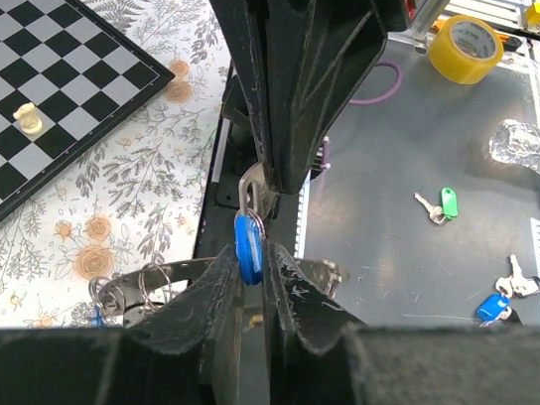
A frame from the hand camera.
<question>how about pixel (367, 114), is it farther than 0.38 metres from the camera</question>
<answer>yes</answer>
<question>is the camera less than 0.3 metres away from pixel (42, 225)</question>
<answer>no</answer>
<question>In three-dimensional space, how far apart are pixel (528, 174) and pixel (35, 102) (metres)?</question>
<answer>about 0.711 metres</answer>
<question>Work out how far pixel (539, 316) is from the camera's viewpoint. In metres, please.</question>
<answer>about 0.572 metres</answer>
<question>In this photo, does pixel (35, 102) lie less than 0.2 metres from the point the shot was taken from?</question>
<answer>no</answer>
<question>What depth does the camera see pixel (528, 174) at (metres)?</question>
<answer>about 0.663 metres</answer>
